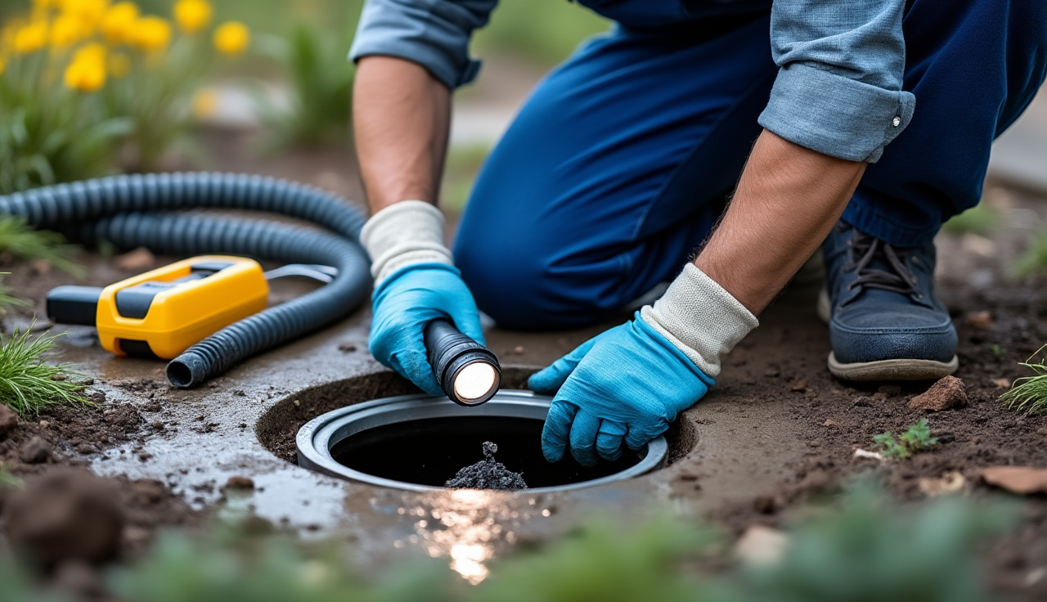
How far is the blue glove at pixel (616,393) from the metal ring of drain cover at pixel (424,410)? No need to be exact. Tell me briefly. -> 0.2 meters or so.
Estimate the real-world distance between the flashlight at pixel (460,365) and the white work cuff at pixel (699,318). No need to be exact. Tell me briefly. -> 0.2 meters or so.
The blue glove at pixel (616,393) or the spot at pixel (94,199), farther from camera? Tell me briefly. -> That would be the spot at pixel (94,199).
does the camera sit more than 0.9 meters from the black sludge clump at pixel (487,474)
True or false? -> true
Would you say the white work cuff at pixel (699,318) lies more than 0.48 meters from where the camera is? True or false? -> true
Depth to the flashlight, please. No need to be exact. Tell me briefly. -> Its depth is about 1.2 meters.
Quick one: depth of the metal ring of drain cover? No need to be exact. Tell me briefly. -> 1.3 meters from the camera.
